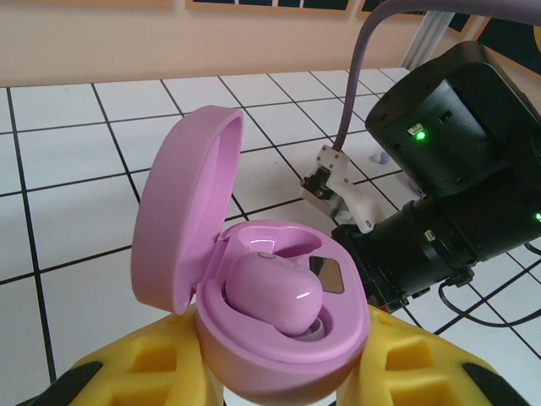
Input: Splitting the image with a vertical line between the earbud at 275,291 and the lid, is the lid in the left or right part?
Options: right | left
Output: left
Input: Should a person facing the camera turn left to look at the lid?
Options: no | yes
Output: no
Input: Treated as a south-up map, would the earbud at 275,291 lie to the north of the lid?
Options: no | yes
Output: yes
